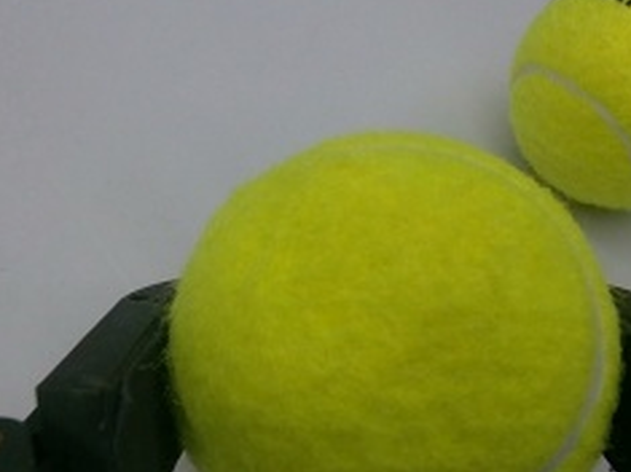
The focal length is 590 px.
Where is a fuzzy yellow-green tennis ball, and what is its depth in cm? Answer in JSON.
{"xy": [393, 317], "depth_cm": 6.8}
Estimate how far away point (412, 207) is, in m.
0.071
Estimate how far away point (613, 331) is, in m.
0.077
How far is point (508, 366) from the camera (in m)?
0.068
